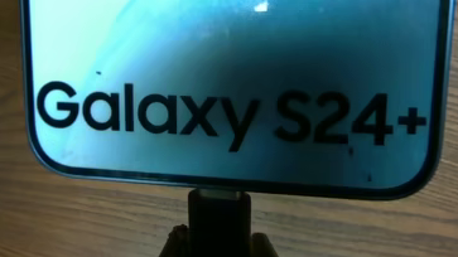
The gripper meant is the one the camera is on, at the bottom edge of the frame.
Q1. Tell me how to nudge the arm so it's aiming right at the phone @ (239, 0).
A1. I'd say 0.1 centimetres right and 5.9 centimetres up.

